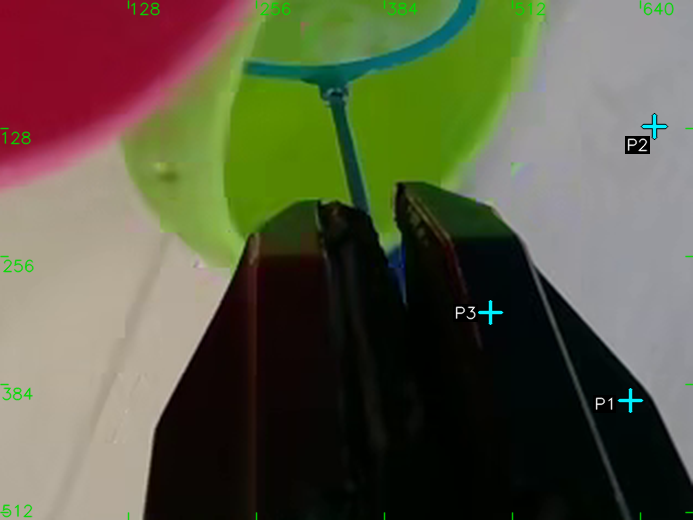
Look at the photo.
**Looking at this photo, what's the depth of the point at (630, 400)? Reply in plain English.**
6.8 cm or so.

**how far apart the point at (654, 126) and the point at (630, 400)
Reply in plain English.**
Around 62.5 cm.

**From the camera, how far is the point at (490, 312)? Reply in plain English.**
Roughly 6.9 cm from the viewpoint.

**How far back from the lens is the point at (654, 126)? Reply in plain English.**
64.7 cm or so.

